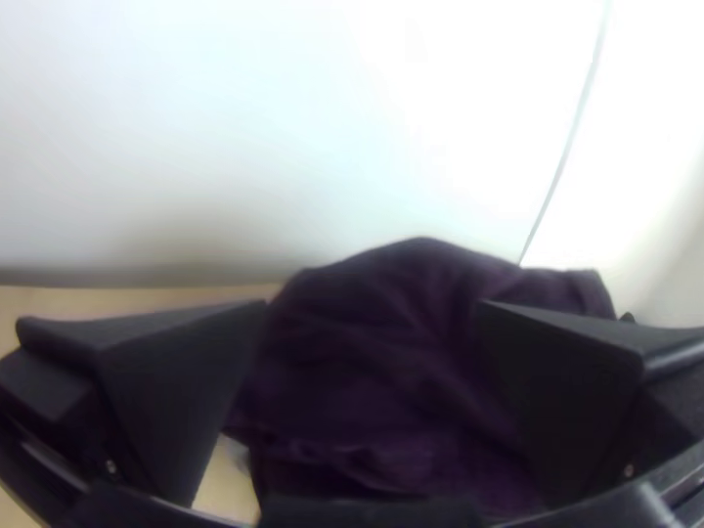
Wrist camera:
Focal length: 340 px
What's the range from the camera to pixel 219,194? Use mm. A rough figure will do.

439 mm

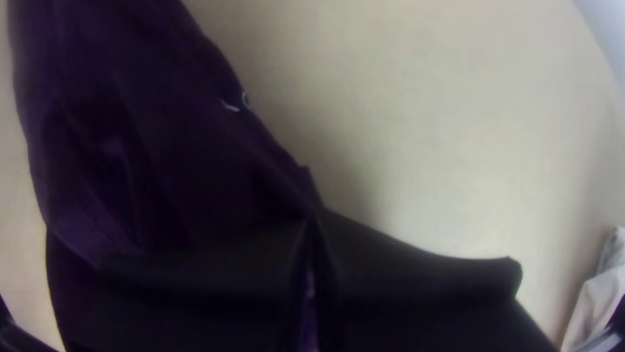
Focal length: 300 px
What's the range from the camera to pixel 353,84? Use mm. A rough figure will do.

155 mm

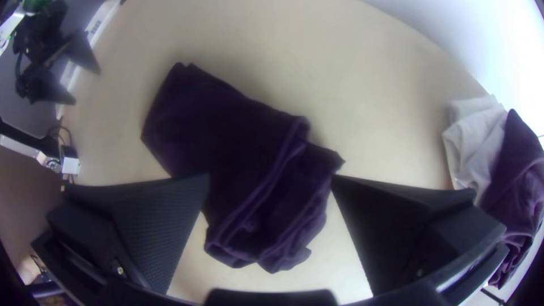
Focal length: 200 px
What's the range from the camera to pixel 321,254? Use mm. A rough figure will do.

221 mm

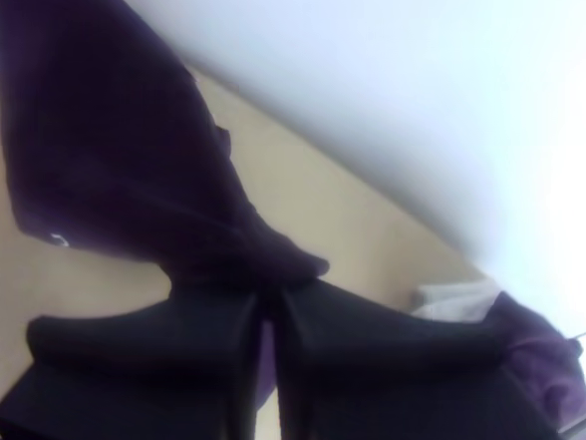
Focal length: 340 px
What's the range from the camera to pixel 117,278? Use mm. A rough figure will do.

400 mm

